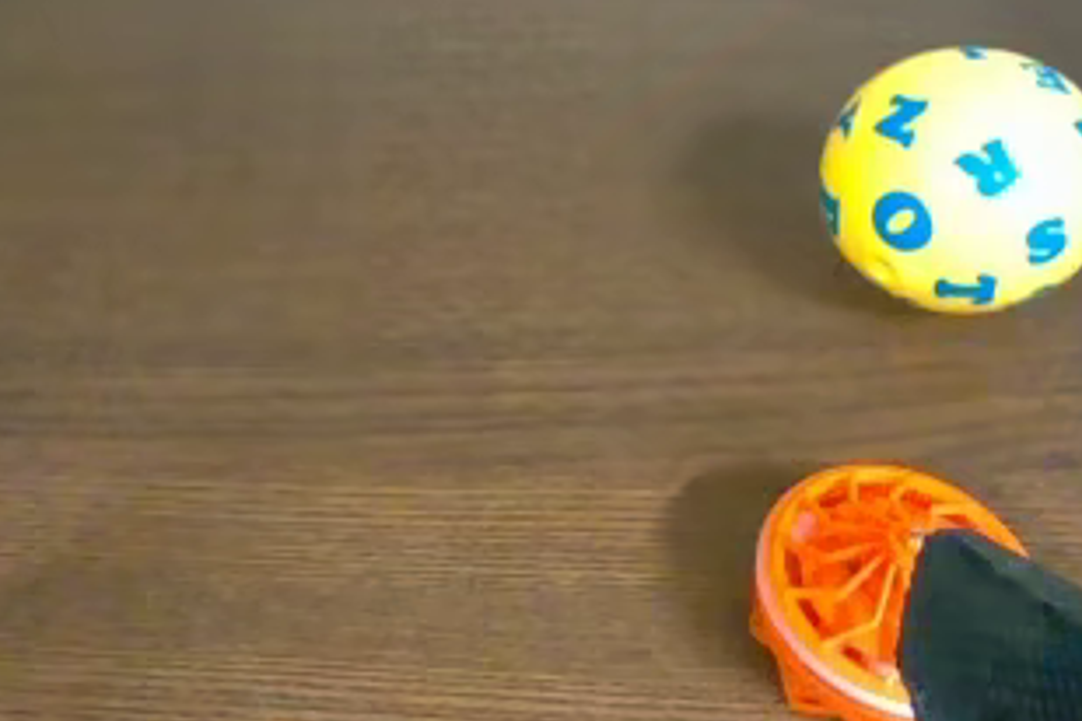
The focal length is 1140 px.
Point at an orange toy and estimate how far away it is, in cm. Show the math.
Location: (849, 523)
Opposite edges: (799, 710), (926, 476)
Size in pixels = √((926 − 799)² + (710 − 476)²) = 266 px
Actual size ≈ 5.3 cm
Distance = focal length × actual size / size in pixels = 1140 × 5.3 / 266 = 22.7 cm
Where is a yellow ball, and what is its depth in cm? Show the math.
Location: (968, 152)
Opposite edges: (907, 59), (1025, 294)
Size in pixels = √((1025 − 907)² + (294 − 59)²) = 263 px
Actual size ≈ 6.1 cm
Distance = focal length × actual size / size in pixels = 1140 × 6.1 / 263 = 26.4 cm
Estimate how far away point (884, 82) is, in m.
0.276
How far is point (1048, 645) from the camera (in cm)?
7.6
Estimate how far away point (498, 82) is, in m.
0.385
